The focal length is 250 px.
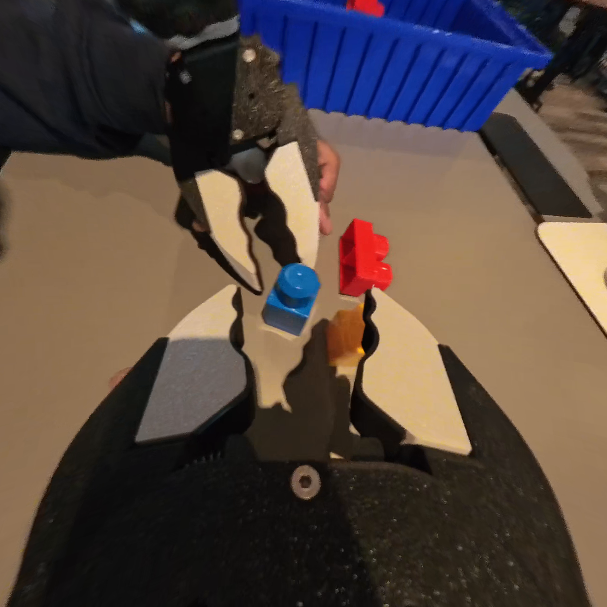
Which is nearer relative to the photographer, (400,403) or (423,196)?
(400,403)

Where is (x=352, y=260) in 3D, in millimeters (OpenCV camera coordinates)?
(43, -38, 222)

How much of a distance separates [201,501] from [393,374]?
0.06 metres

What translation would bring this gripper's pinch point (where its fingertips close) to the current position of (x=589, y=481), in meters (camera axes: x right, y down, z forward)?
(0.215, 0.143, 0.047)

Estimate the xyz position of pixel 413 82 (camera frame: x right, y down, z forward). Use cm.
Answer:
(14.7, -29.6, 34.1)

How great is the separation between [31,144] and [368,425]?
36.3 centimetres

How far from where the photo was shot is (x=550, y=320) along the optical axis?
0.851 feet

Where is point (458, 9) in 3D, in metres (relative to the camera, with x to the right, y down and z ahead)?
(0.274, -0.518, 0.449)

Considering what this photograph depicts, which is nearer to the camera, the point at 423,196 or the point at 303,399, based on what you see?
the point at 303,399

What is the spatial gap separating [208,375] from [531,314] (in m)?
0.32

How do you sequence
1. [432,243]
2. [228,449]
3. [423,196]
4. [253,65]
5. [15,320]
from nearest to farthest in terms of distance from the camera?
[228,449] < [253,65] < [15,320] < [432,243] < [423,196]

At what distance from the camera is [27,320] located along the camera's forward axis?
0.18 m

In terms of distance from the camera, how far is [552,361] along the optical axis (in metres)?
0.24

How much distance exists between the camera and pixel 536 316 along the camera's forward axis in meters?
0.26

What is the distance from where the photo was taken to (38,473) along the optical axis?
0.468ft

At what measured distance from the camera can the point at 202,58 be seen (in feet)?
0.50

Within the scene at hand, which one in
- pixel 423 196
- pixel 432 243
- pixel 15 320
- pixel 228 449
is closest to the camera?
pixel 228 449

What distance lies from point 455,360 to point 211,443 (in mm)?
79

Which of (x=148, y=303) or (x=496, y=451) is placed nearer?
(x=496, y=451)

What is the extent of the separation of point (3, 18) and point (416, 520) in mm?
368

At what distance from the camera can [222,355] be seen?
0.272 feet

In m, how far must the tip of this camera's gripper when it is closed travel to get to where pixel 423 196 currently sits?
0.26

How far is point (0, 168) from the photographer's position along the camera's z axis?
0.788 ft

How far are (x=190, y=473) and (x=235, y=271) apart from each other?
7.34 inches

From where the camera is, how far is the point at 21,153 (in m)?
0.24

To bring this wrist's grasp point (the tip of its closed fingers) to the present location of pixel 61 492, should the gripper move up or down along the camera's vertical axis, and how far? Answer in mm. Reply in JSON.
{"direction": "down", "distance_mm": 46}

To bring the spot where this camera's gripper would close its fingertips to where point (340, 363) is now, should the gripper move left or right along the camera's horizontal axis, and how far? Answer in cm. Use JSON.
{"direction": "right", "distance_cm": 2.8}
